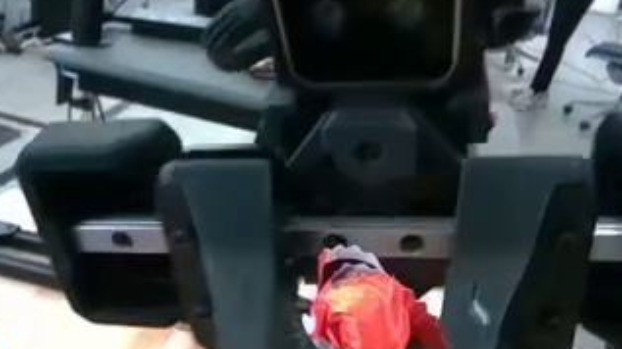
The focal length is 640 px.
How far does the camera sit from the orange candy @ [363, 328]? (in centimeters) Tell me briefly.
The depth is 9 cm.
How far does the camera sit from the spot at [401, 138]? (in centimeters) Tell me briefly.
The depth is 16 cm.
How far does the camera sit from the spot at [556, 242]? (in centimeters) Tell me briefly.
The depth is 14 cm.
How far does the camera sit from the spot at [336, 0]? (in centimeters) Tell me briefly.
The depth is 16 cm.
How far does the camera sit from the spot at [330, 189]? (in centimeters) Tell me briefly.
The depth is 17 cm.
